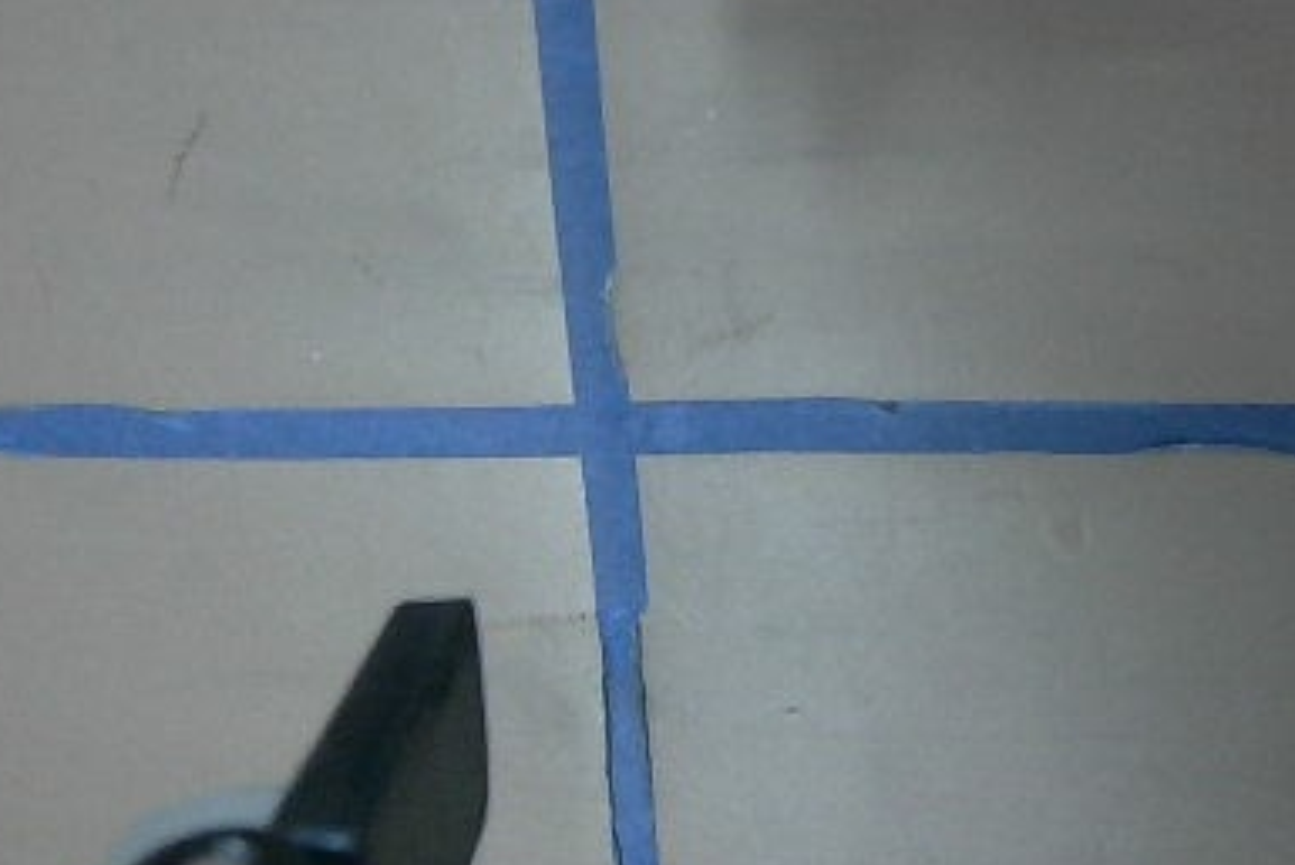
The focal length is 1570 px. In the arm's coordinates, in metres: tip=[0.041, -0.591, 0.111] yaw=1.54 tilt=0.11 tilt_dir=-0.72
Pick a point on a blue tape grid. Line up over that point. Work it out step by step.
Blue tape grid: pixel (603, 425)
Where the gripper would land: (968, 288)
Gap right in the image ≈ -0.065 m
Gap up in the image ≈ -0.026 m
Image right, in the arm's axes = (cos(yaw), sin(yaw)) = (cos(1.54), sin(1.54)) = (0.031, 1.000)
Image up, in the arm's axes = (-sin(yaw), cos(yaw)) = (-1.000, 0.031)
Move = gap right × image right + gap up × image up = -0.065 × (0.031, 1.000) + (-0.026) × (-1.000, 0.031) = (0.024, -0.066) m
Target = tip + move = (0.041, -0.591) + (0.024, -0.066) = (0.065, -0.657) m
Length of the move = √(0.024² + (-0.066)²) = 0.070 m
Already lined up (within 0.02 m)? 0.070 ≥ 0.02, so no
